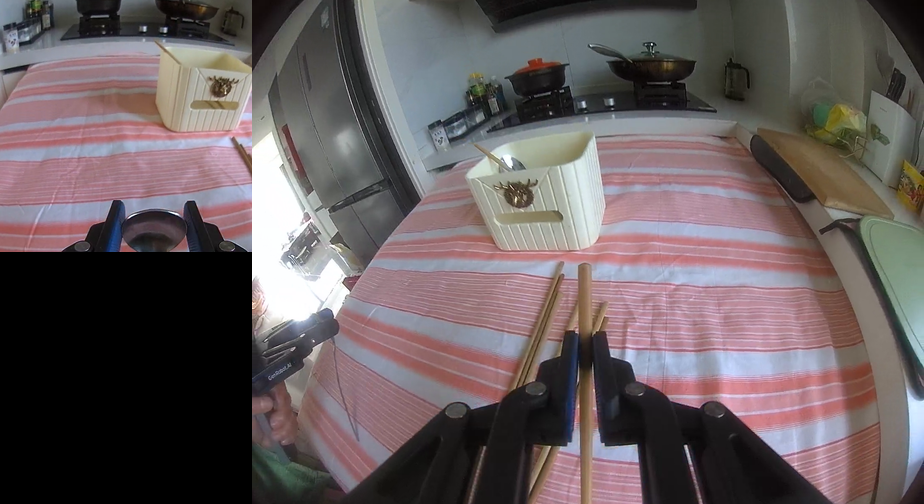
Comparing the point at [16, 243] and the spoon seen at [154, 231], the smaller distance from the camera belongs to the spoon seen at [154, 231].
The estimated distance from the point at [213, 8] to the spoon seen at [154, 231] is 1.03 meters.
The nearer to the camera, of the point at [220, 73] and the point at [170, 236], is the point at [170, 236].
Along the camera's viewing axis, the point at [9, 193] is 0.26 meters out.
Straight-line distance, the point at [9, 193] to the point at [170, 236]: 0.25 meters.
The vector from the point at [62, 226] to the point at [16, 243] has a length of 0.06 meters.
Looking through the camera, the point at [213, 8] is about 0.82 meters away.
